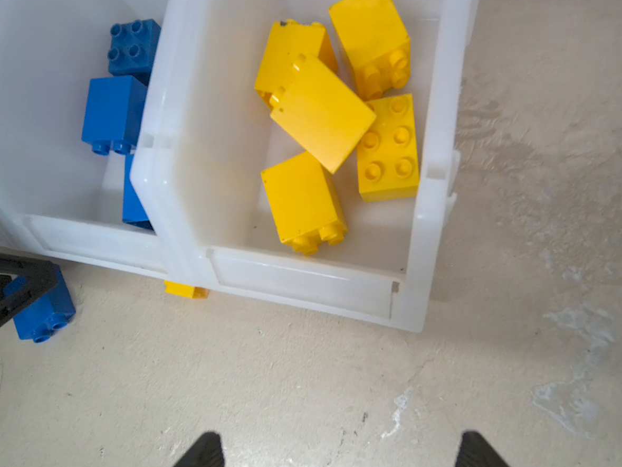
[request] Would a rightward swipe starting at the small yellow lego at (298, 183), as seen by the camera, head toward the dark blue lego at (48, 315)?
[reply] no
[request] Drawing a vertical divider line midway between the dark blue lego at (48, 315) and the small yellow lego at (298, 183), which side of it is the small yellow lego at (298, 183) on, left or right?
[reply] right
